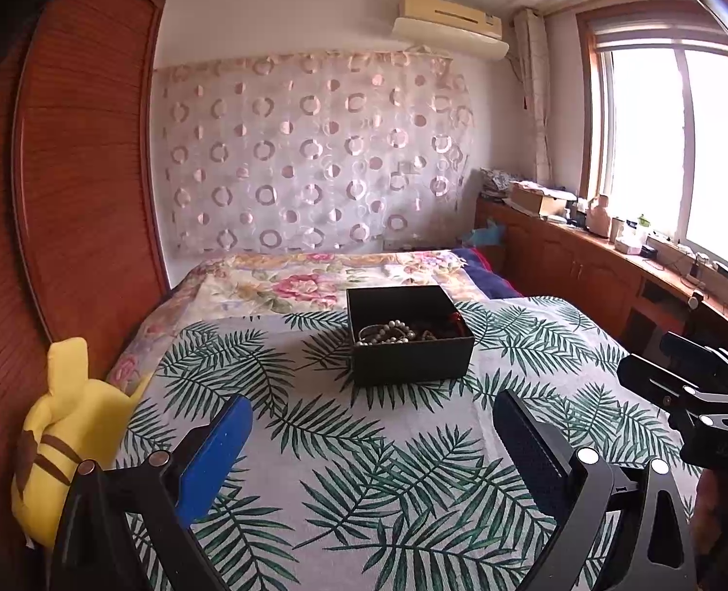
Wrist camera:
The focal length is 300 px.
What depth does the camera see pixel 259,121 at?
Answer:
1.71 metres
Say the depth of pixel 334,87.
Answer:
1.70 metres
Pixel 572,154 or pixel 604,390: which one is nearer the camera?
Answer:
pixel 604,390
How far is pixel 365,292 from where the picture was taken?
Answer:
0.39 metres
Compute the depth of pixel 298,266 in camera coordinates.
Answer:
1.40 metres
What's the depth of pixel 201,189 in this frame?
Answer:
1.83 metres
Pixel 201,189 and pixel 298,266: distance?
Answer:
1.14 metres
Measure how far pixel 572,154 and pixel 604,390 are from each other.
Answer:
2.04 metres
